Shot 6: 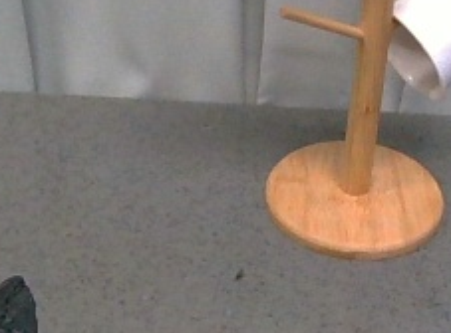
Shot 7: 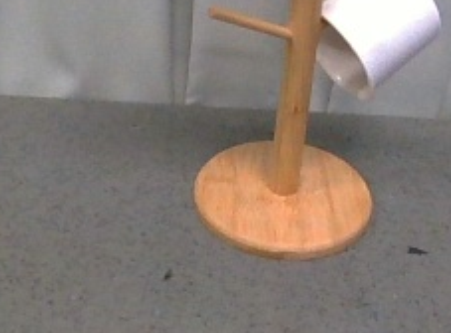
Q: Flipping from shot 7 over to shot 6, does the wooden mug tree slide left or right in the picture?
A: right
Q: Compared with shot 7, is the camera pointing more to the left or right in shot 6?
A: left
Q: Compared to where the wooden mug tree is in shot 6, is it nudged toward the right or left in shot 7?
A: left
